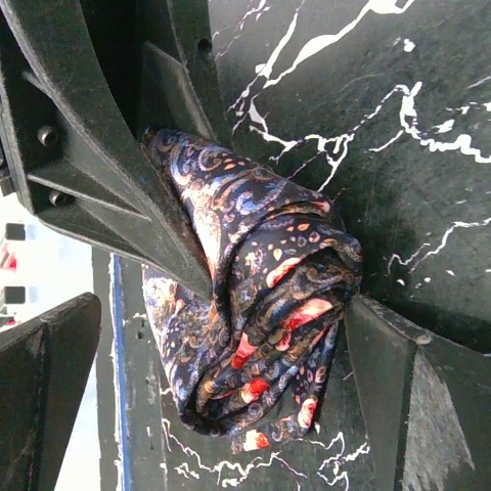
What is the fingertip distance to the patterned fabric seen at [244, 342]?

approximately 1.7 cm

